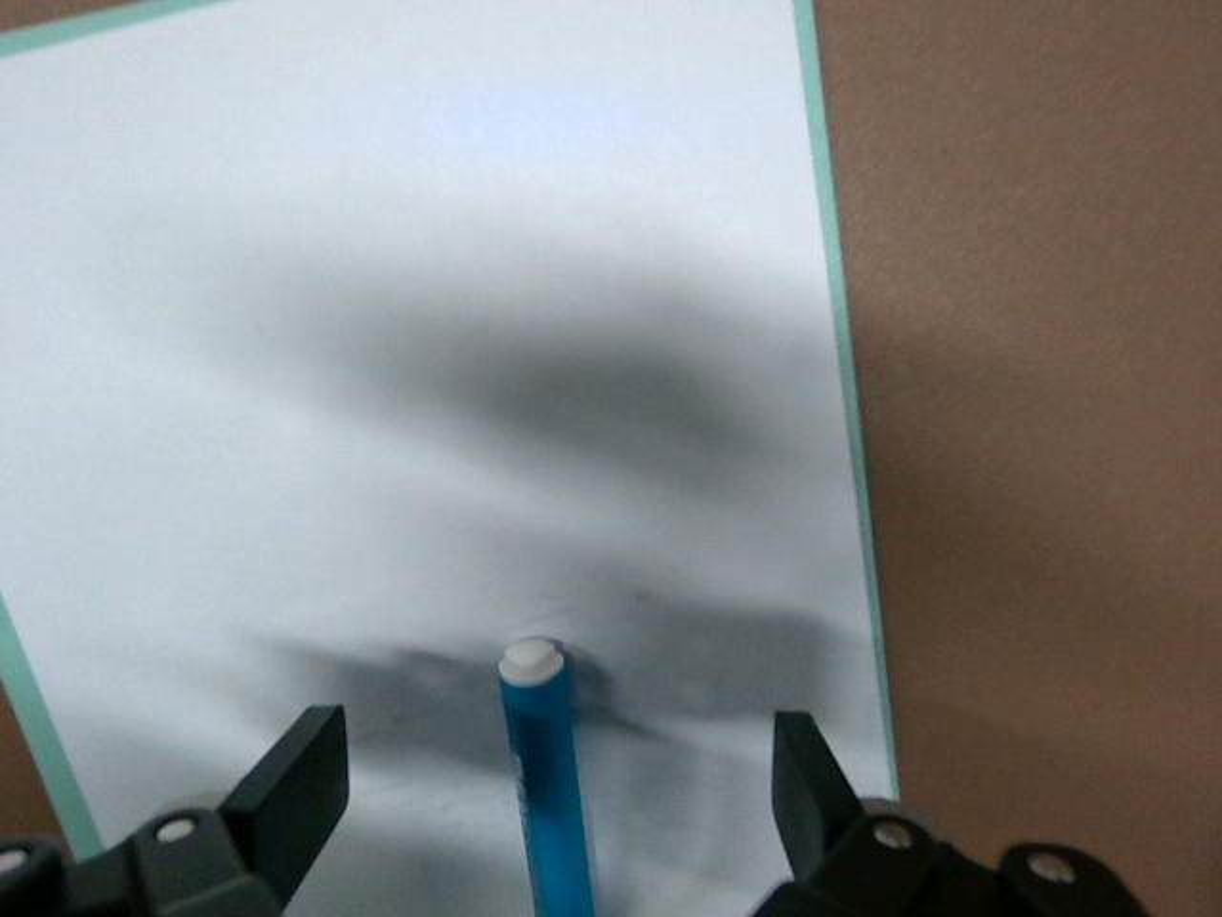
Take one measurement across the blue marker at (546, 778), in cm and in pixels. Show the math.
Actual size ≈ 1.4 cm
Endpoints: (518, 781), (575, 775)
Apparent size = sqrt((575 - 518)^2 + (781 - 775)^2) = 57 px
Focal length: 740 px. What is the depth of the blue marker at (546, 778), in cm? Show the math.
Depth = focal length * actual size / apparent size = 740 * 1.4 / 57 = 18.2 cm
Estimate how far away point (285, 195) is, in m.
0.16
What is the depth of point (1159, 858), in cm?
19.0
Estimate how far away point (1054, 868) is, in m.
0.10
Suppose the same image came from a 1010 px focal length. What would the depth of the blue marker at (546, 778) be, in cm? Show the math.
Depth = focal length * actual size / apparent size = 1010 * 1.4 / 57 = 24.8 cm
